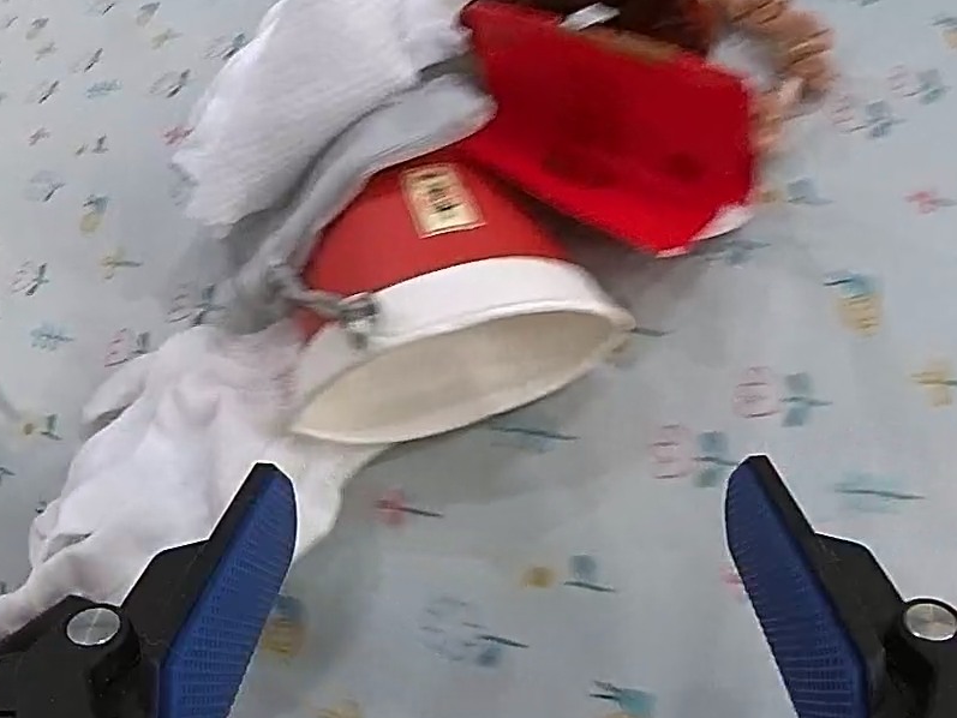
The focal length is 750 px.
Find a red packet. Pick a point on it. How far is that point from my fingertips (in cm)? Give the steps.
Where the fingertips would meet: pixel (518, 493), depth ≈ 12.9 cm
Red packet: pixel (624, 132), depth ≈ 21.6 cm
Ahead = object depth - fingertip depth = 21.6 - 12.9 = 8.7 cm
Right of the fingertips ≈ 3.2 cm
Down from the fingertips ≈ -8.2 cm
Total distance = √(ahead² + right² + down²) = √(8.7² + 3.2² + (-8.2)²) = 12.4 cm
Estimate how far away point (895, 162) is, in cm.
22.2
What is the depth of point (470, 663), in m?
0.18
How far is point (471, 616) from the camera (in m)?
0.18
